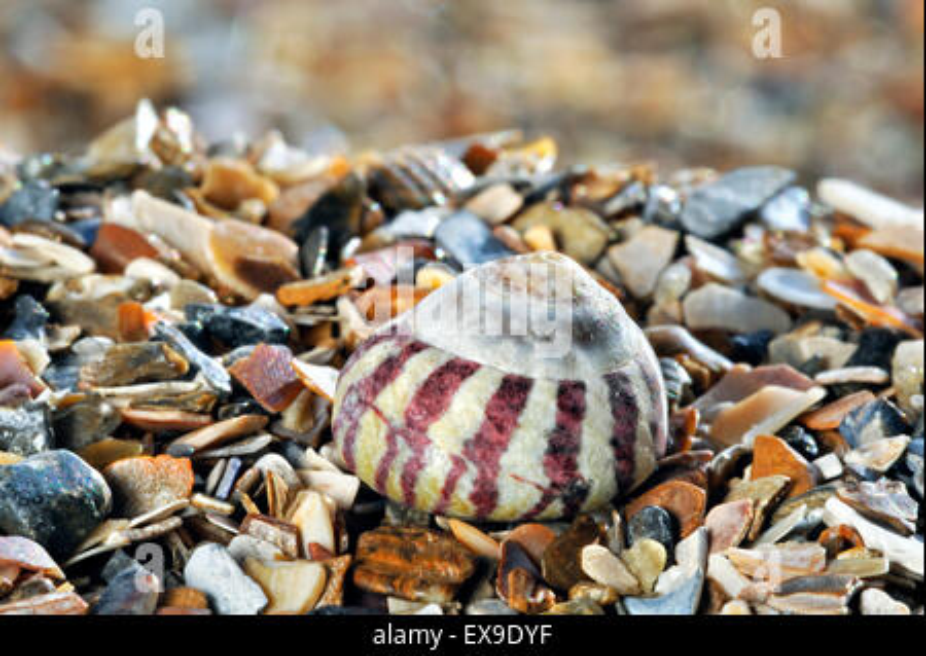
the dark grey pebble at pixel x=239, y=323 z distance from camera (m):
0.092
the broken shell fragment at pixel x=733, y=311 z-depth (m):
0.101
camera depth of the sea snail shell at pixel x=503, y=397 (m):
0.078
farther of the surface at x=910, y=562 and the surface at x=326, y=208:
surface at x=326, y=208
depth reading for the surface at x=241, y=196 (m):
0.108
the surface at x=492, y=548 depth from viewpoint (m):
0.079
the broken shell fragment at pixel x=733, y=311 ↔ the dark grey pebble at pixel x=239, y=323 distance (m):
0.027
